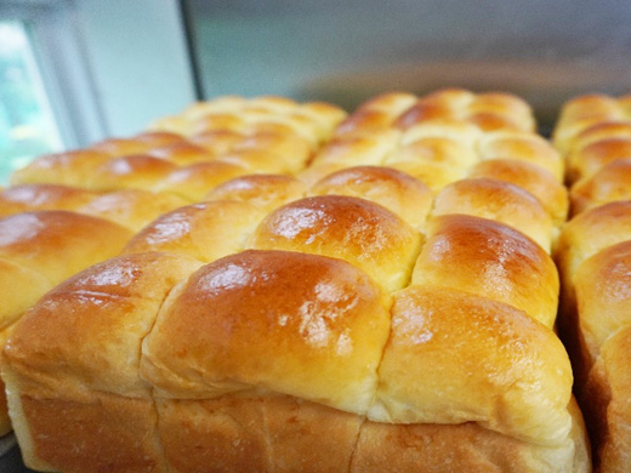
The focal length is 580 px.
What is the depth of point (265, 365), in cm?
16.3
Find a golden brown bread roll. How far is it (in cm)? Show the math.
Location: (495, 383)
Opposite edges: (391, 332), (575, 420)
Size in pixels = √((575 − 391)² + (420 − 332)²) = 204 px
True size ≈ 5.8 cm
Depth = focal length × true size ÷ size in pixels = 580 × 5.8 ÷ 204 = 16.5 cm
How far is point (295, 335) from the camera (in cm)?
16.5
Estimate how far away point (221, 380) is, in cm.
16.8
